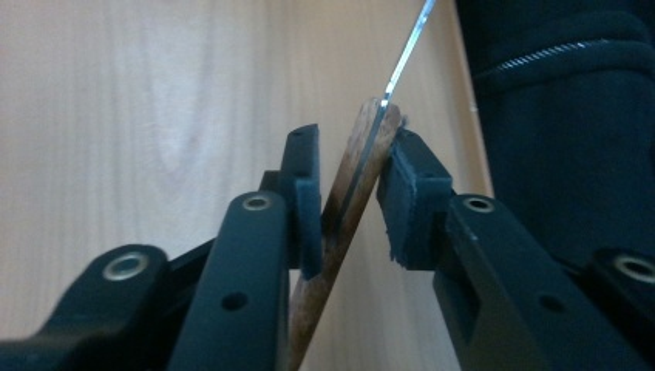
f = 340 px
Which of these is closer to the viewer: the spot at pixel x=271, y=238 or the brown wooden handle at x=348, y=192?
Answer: spot at pixel x=271, y=238
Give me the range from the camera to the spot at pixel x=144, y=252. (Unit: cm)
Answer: 6.4
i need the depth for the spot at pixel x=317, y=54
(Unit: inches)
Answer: 6.7
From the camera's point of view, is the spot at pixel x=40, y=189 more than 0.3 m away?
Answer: no
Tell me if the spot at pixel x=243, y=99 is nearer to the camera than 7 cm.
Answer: no
